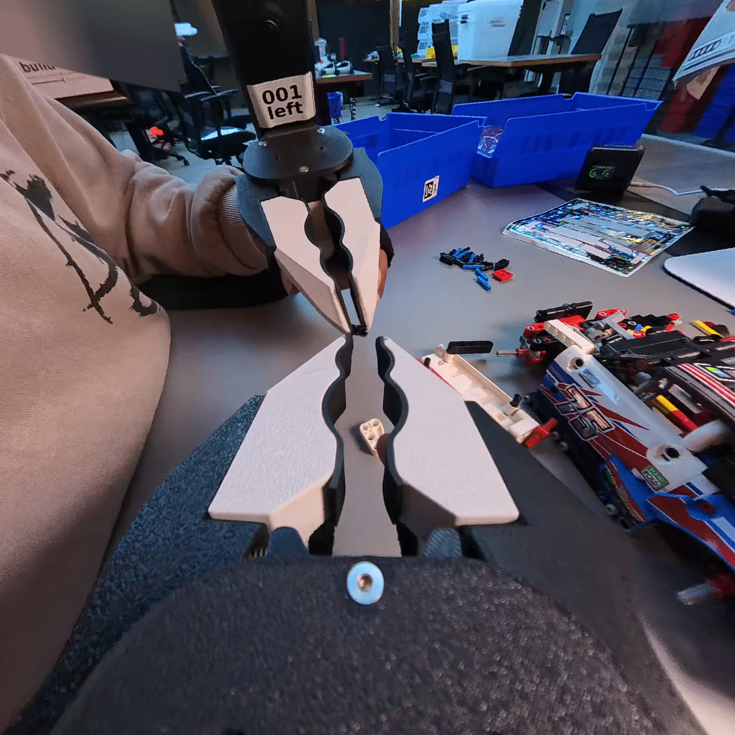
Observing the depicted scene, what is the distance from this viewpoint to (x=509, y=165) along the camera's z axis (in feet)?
1.759

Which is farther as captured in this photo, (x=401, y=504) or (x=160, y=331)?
(x=160, y=331)

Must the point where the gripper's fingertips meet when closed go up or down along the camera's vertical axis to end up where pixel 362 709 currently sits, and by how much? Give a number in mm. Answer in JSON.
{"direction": "down", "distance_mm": 57}

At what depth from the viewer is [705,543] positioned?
12.6cm

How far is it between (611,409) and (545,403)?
47 mm

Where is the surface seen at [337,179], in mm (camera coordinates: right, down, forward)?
(-19, -123, 202)

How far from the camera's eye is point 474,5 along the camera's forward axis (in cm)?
305.9

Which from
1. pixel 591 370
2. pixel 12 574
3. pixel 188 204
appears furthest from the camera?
pixel 188 204

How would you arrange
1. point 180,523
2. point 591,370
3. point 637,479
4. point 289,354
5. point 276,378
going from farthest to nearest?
point 289,354 > point 276,378 > point 591,370 > point 637,479 > point 180,523

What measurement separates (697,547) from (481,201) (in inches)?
20.76

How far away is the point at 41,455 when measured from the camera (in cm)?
15.1

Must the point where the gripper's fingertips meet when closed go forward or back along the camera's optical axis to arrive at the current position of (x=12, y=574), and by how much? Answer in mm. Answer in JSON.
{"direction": "back", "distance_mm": 26}

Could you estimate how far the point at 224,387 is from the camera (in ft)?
0.838

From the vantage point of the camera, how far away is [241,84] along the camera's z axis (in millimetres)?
179

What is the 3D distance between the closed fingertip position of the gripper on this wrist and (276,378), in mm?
133

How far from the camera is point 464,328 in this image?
0.956 feet

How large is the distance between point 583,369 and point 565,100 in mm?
787

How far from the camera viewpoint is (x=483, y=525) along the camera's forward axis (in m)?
0.062

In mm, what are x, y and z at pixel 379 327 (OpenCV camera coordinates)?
(12, -39, 300)

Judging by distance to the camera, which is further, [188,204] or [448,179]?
[448,179]

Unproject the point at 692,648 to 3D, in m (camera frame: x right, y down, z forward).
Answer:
(0.140, 0.121, 0.133)

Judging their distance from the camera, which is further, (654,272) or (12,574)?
(654,272)

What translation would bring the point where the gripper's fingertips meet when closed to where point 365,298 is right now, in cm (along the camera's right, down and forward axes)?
(-0.1, -2.2, 0.9)

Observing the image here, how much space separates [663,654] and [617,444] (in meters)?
0.089

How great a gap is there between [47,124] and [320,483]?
37.6cm

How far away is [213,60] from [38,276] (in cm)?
617.5

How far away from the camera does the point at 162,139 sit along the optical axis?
3919 millimetres
